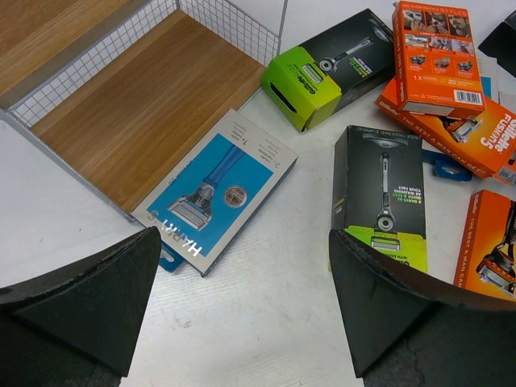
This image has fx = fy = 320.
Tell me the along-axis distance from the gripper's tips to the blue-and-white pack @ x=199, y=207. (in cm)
Roughly 14.6 cm.
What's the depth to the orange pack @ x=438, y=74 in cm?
Roughly 39.8 cm.
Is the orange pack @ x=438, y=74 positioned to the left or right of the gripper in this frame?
Right.
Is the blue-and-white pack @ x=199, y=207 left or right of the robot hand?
Left.
